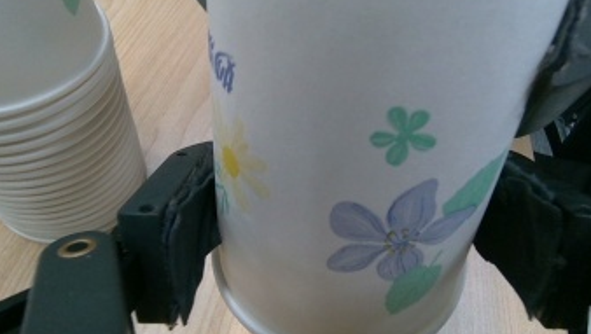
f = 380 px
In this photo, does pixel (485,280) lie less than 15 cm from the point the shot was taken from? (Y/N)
N
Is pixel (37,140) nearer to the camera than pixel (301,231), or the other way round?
Pixel (301,231)
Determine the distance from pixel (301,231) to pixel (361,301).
Around 2.2 cm
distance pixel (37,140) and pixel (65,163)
Around 1.7 cm
